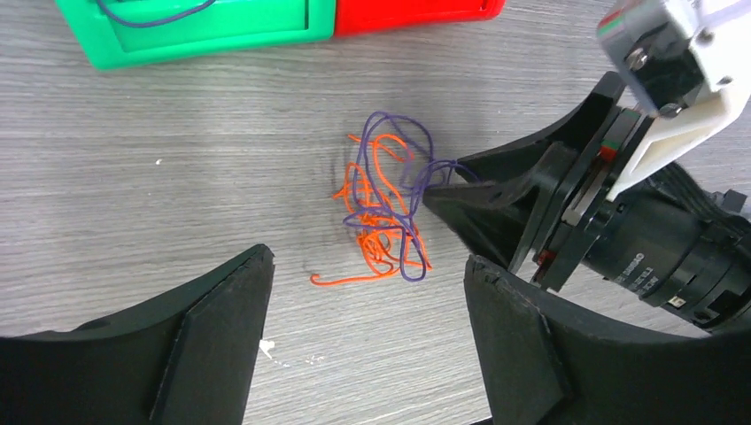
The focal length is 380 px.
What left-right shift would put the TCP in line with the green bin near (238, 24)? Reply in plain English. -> Around 6.5 cm to the left.
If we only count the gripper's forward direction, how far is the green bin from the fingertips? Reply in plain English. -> Around 11.3 cm forward.
